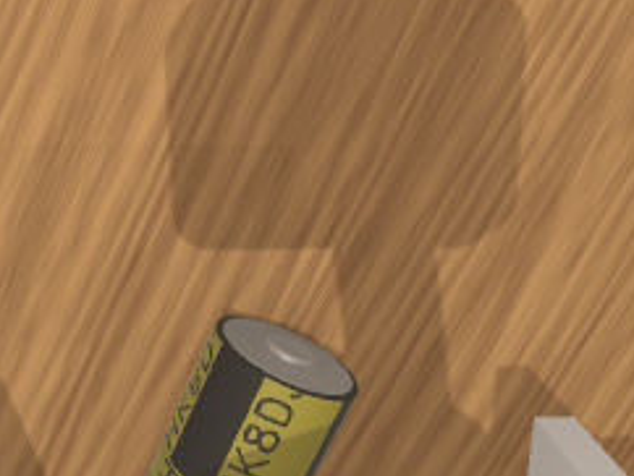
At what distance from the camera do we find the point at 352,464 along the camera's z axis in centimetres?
14.3

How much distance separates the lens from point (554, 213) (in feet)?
0.444

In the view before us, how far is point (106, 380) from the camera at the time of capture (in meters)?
0.130

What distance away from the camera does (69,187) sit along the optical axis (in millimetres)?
120

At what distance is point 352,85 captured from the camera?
0.405ft

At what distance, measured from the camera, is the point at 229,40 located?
118mm

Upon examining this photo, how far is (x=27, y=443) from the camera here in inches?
5.14
